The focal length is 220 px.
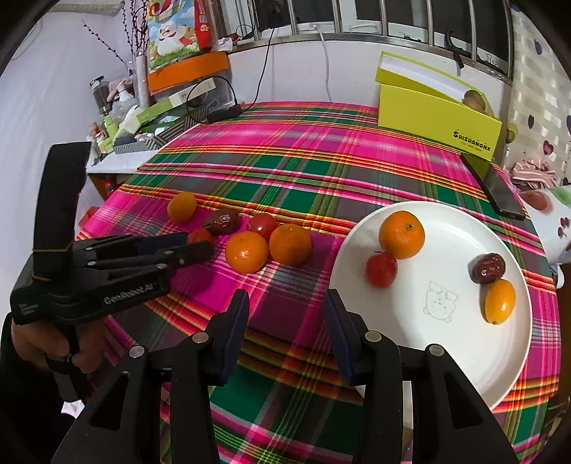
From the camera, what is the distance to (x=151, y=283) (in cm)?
11.4

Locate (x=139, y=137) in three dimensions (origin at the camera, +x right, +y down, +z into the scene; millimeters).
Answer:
(-446, -313, 516)

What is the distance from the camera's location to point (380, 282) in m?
0.149

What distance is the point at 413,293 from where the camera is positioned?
148 mm

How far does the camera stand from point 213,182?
11.70 inches

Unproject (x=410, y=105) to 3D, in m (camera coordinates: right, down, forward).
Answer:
(0.239, -0.255, 0.308)

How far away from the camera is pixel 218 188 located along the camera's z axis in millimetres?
284

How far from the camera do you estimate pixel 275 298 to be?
170mm

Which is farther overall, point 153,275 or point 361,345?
point 153,275

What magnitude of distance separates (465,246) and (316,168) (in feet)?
0.690

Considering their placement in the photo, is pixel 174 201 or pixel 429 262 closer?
pixel 429 262

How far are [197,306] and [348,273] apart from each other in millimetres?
127

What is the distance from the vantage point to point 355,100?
1.836 feet

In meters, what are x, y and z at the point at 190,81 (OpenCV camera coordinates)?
(-0.299, -0.505, 0.521)

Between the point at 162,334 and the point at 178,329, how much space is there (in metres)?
0.018

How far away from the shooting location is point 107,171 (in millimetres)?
513

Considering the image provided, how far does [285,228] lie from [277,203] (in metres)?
0.072

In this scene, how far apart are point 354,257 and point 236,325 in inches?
4.29

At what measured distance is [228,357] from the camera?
71mm

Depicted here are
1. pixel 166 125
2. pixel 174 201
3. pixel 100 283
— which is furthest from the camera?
pixel 166 125

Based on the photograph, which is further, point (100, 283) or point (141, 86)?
point (141, 86)

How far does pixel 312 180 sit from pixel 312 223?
0.254ft

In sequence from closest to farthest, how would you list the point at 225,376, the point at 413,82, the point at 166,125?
the point at 225,376, the point at 413,82, the point at 166,125
